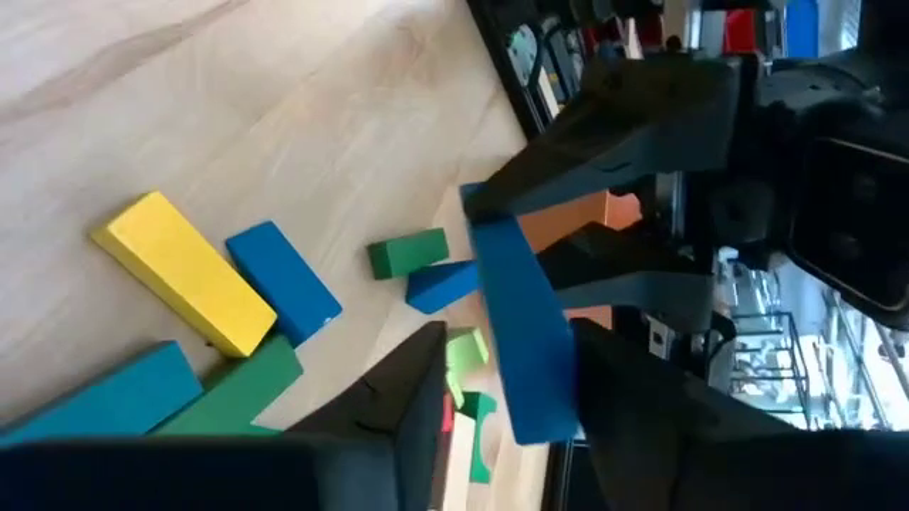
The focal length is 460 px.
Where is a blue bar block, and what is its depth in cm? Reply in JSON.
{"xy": [273, 267], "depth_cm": 22.3}
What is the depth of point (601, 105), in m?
0.160
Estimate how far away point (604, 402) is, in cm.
7.7
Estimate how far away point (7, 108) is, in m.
0.153
